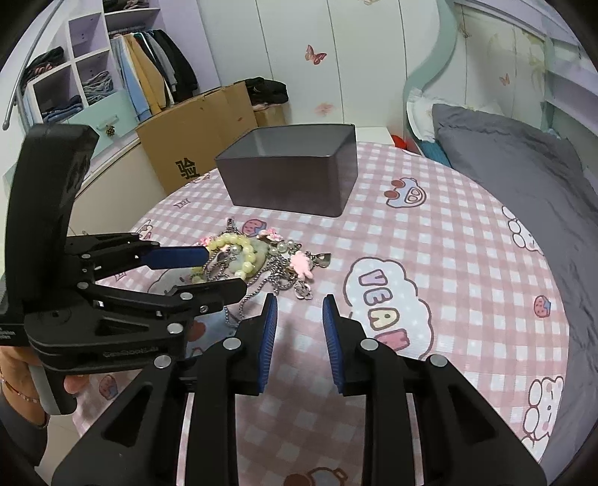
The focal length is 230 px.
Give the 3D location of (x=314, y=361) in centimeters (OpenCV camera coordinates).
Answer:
(1.1, 7.6, 13.6)

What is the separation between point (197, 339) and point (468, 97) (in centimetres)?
163.0

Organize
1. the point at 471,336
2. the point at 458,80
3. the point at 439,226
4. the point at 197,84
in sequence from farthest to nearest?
1. the point at 197,84
2. the point at 458,80
3. the point at 439,226
4. the point at 471,336

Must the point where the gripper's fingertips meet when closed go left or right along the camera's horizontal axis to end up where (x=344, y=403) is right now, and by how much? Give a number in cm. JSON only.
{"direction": "right", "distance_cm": 2.6}

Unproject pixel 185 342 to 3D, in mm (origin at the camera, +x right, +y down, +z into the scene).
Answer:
(-49, 43, 86)

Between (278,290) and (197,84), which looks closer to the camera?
(278,290)

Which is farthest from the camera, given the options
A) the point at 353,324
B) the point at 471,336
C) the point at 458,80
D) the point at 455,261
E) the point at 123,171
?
the point at 458,80

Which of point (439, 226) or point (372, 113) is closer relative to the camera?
point (439, 226)

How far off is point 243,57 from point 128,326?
1513 millimetres

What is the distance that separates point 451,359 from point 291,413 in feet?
0.352

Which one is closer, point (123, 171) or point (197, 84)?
point (123, 171)

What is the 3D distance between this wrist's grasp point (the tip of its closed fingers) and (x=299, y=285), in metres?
0.051

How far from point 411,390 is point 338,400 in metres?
0.068

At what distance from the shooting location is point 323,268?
18.8 centimetres

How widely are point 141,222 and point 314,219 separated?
280 mm

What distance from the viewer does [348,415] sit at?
10.6cm

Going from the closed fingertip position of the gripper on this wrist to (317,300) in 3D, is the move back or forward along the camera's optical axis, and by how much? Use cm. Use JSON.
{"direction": "forward", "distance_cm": 3.9}

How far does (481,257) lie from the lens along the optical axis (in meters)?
0.159

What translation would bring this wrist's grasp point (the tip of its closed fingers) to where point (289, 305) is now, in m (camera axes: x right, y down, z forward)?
(-0.007, 0.009, 0.040)

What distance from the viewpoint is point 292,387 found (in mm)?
125

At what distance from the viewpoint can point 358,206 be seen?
23.6cm

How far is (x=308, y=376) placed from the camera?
129 millimetres

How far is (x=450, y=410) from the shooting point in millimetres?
42

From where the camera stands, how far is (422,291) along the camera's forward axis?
153mm

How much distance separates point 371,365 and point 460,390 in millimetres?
33

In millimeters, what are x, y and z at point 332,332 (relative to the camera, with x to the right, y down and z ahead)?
(14, 36, 90)

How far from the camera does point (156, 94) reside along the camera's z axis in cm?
81.9
